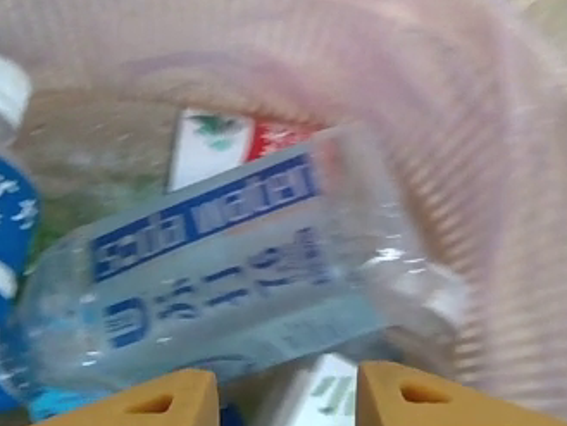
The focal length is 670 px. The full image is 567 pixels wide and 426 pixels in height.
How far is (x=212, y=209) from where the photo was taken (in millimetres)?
206

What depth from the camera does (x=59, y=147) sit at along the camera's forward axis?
0.886ft

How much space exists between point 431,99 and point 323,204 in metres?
0.07

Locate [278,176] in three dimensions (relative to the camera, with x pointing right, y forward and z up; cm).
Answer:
(-0.2, 20.3, 1.1)

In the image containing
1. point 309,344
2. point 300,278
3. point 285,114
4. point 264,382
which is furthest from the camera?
point 285,114

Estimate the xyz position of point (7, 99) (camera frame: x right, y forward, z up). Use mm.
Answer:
(-95, 228, 39)

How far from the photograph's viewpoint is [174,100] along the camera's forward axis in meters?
0.27

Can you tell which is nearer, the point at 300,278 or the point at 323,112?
the point at 300,278

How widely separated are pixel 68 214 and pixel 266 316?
0.354 feet

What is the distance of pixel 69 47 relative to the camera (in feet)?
0.81

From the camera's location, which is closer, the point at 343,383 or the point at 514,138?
the point at 514,138

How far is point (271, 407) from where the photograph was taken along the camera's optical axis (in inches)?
9.33

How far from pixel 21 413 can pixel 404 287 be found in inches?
5.58

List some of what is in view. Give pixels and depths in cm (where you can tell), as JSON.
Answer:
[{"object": "pink liner", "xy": [543, 185], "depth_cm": 20.3}, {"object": "clear soda water bottle", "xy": [231, 271]}]

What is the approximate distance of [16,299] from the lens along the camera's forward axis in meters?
0.22

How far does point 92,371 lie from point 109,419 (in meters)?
0.14

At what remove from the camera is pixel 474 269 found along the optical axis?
24.9cm

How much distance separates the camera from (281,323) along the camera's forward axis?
0.20 m
